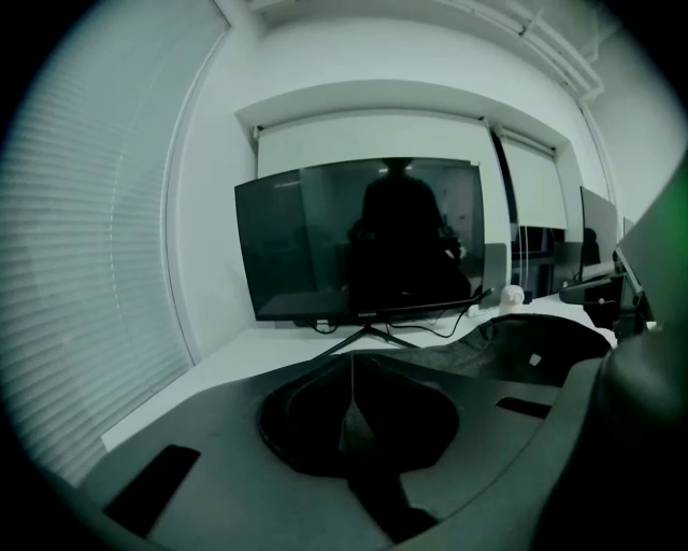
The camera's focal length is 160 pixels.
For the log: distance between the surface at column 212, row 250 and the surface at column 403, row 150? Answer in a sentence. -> As the crow flies, the surface at column 212, row 250 to the surface at column 403, row 150 is 0.886 metres.
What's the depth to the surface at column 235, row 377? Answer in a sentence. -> The range from the camera to the surface at column 235, row 377 is 0.321 metres.
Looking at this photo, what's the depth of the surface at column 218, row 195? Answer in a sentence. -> The range from the camera to the surface at column 218, row 195 is 0.488 metres.
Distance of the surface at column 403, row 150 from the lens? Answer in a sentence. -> The estimated depth of the surface at column 403, row 150 from the camera is 0.611 metres.
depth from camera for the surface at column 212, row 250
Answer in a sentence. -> From where the picture was taken, the surface at column 212, row 250 is about 0.471 metres away.
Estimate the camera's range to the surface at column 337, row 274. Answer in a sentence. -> The distance from the camera to the surface at column 337, row 274 comes out to 0.367 metres.
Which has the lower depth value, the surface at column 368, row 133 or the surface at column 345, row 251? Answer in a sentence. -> Looking at the surface at column 368, row 133 and the surface at column 345, row 251, the camera sits closer to the surface at column 345, row 251.
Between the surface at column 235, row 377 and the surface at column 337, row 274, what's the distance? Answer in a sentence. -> The estimated distance from the surface at column 337, row 274 to the surface at column 235, row 377 is 0.364 metres.
